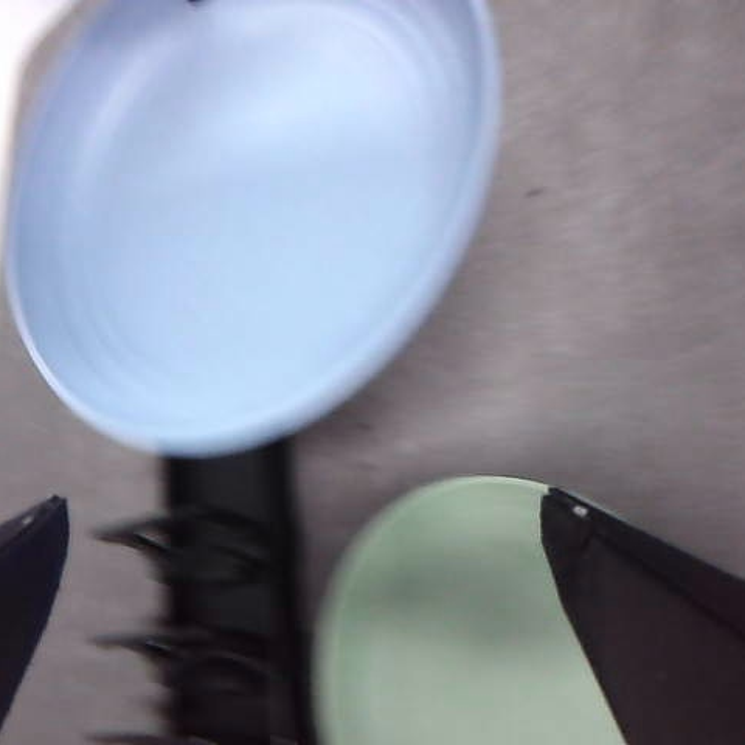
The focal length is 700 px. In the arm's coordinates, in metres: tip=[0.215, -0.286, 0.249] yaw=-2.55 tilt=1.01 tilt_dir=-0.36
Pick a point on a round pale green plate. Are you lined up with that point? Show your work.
Round pale green plate: pixel (447, 644)
Going straight down, the gripper lands at: (699, 603)
Offset right in the picture: about -0.120 m
Offset up in the picture: about -0.012 m
Picture right, in the arm's axes = (cos(yaw), sin(yaw)) = (cos(-2.55), sin(-2.55)) = (-0.830, -0.558)
Picture up, in the arm's axes = (-sin(yaw), cos(yaw)) = (0.558, -0.830)
Move = offset right * picture right + offset up * picture up = -0.120 * (-0.830, -0.558) + (-0.012) * (0.558, -0.830) = (0.093, 0.077) m
New position = tip + move = (0.215, -0.286) + (0.093, 0.077) = (0.308, -0.209) m
Length of the move = sqrt(0.093^2 + 0.077^2) = 0.121 m
Lined up (within 0.02 m)? 0.121 >= 0.02, so no
